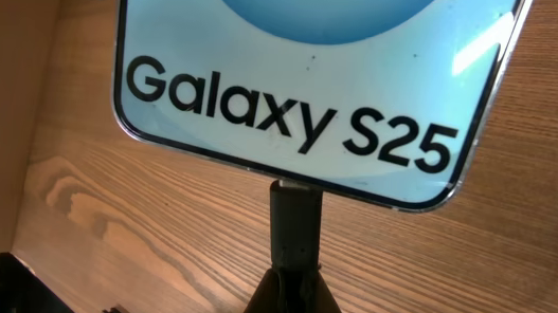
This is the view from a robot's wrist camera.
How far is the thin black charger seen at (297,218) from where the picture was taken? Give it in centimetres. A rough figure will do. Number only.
9
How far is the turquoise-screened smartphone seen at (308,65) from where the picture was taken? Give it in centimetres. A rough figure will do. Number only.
6
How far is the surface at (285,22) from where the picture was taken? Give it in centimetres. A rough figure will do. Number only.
6
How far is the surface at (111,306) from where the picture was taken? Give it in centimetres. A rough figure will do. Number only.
53
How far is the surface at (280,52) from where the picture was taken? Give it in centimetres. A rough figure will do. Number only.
6
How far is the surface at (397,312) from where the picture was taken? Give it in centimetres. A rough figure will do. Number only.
29
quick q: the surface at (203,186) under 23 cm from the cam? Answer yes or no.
no
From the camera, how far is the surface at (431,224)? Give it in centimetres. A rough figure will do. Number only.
29
